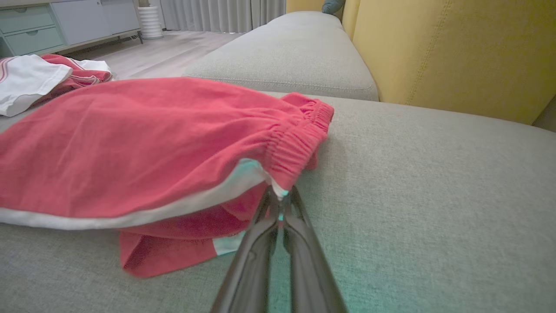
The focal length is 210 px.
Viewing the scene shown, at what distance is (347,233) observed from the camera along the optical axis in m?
0.149

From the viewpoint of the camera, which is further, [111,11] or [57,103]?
[111,11]

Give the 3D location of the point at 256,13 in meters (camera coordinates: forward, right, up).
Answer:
(3.157, -0.330, 2.409)

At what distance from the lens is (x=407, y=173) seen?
7.69 inches

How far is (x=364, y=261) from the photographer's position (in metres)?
0.135

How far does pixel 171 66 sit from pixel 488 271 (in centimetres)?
223.5

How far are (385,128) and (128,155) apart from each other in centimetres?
26.2

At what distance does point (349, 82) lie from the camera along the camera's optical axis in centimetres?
53.6

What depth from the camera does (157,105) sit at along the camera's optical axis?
0.152 m

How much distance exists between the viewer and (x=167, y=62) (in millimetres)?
1938

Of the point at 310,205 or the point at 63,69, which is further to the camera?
the point at 63,69

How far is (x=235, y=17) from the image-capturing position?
3.231 metres

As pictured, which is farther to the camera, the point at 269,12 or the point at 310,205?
the point at 269,12

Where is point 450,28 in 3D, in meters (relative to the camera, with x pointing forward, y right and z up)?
(0.370, 0.311, 0.264)

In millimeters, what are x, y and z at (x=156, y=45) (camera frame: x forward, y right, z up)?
(2503, -1456, 1530)

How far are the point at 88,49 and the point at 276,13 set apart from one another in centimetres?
245.9

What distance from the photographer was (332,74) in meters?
0.548

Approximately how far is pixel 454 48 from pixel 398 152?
335mm

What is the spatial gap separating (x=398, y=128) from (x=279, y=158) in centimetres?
22.4

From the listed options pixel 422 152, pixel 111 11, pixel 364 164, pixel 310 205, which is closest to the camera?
pixel 310 205

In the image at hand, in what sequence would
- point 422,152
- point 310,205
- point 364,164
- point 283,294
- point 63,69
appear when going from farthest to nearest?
point 63,69
point 422,152
point 364,164
point 310,205
point 283,294

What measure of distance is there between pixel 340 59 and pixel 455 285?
2.177 ft

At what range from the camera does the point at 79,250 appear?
13.9 cm
